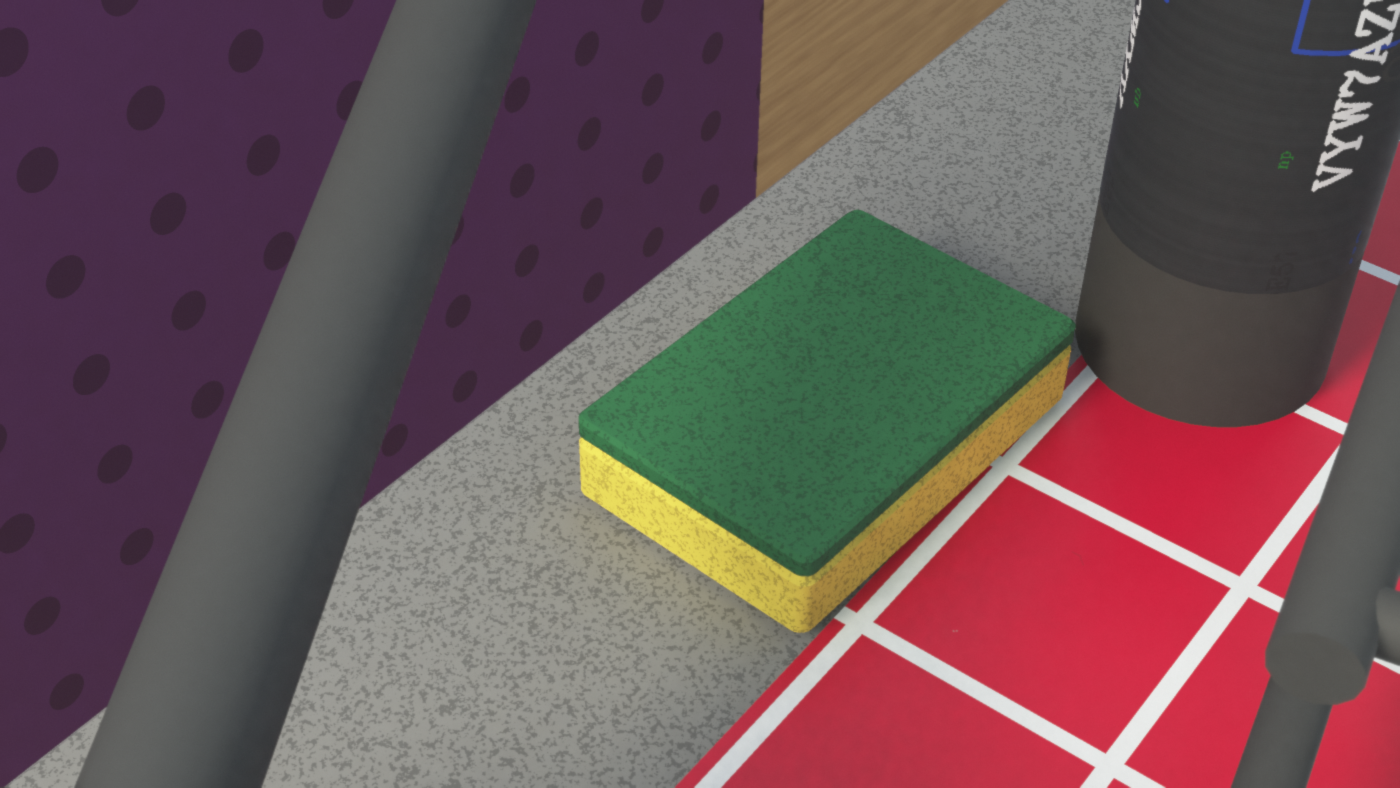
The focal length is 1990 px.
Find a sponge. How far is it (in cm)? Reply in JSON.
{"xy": [824, 415], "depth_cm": 42.3}
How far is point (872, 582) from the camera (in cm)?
42.1
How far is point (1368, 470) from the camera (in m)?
0.232
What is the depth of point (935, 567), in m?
0.424
